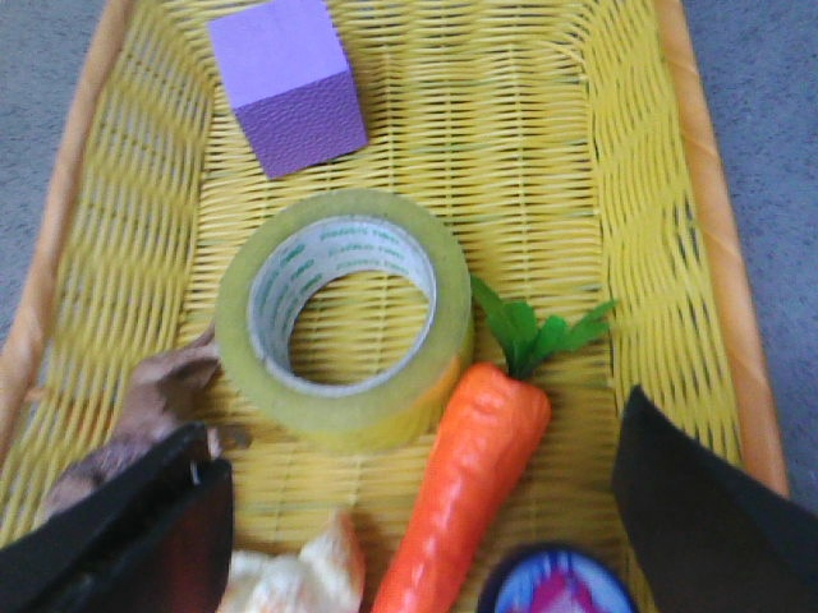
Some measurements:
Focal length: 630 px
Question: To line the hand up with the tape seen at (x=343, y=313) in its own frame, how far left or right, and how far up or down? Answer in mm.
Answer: Left by 37mm / down by 54mm

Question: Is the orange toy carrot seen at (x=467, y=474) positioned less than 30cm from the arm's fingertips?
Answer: Yes

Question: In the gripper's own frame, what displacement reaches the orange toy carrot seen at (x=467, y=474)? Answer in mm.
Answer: Right by 20mm / down by 81mm / forward by 106mm

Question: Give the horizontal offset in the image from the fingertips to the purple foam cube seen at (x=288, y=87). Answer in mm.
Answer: Left by 60mm

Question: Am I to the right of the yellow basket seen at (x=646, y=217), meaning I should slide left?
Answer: No

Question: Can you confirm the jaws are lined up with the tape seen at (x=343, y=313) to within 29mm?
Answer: No

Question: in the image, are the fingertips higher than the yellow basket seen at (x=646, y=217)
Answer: No

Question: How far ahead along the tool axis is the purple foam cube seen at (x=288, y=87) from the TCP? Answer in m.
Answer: 0.218m

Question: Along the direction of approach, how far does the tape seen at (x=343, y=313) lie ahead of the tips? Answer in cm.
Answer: 20.3cm

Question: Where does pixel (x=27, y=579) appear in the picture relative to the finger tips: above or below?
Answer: Below

